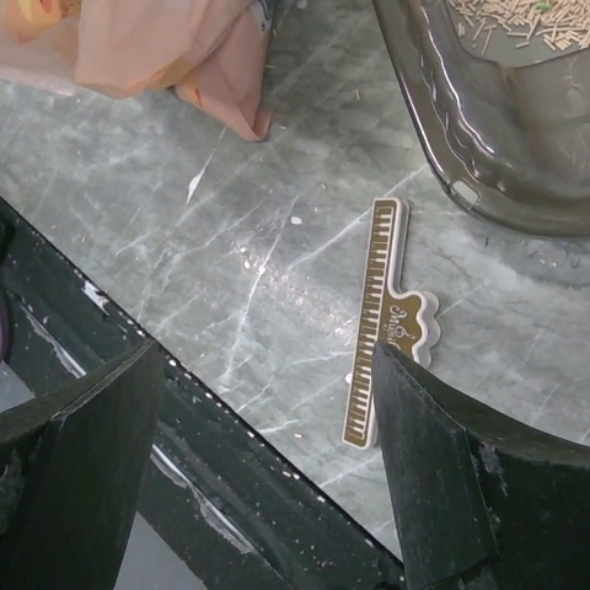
The scene depth at the bag at (117,48) is 8.2 inches.
The fingertips would come level with the litter box at (548,148) after a forward move of 3.1 inches.
Relative to the end effector, the litter box at (548,148) falls on the right.
The bag at (117,48) lies to the gripper's left.
